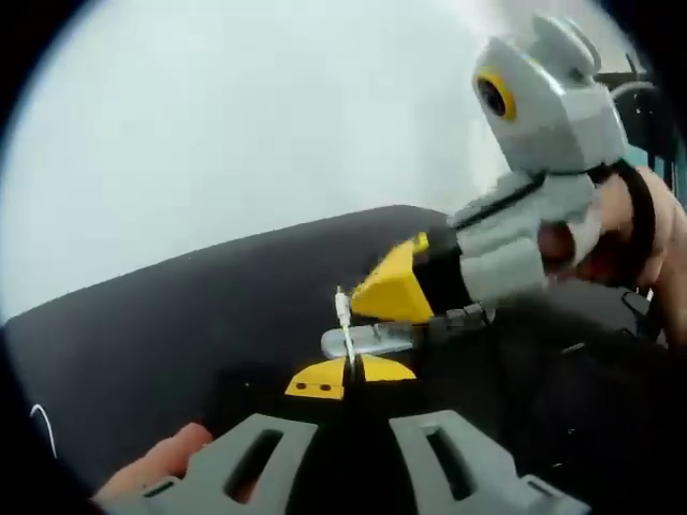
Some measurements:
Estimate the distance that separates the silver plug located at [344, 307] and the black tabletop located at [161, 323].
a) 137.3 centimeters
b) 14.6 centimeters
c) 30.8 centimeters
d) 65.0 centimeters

b

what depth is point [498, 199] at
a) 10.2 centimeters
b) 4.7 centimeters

a

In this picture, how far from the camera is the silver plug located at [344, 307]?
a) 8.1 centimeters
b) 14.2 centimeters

b

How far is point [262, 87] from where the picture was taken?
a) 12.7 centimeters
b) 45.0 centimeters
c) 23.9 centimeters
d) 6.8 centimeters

c

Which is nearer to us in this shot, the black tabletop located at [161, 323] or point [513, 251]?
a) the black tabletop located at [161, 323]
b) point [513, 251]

b

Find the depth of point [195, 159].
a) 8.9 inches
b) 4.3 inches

a

